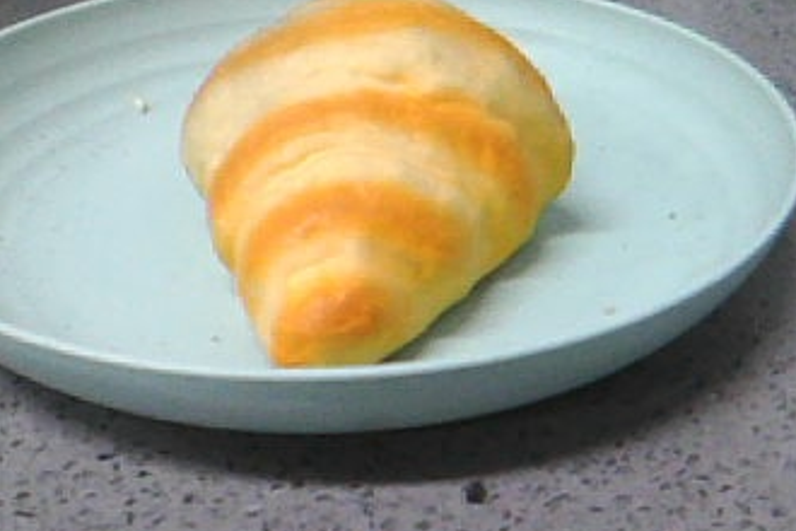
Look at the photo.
width of the bread: 7.7 cm
camera range to the bread: 22.7 cm
range to the pale green plate: 27.8 cm
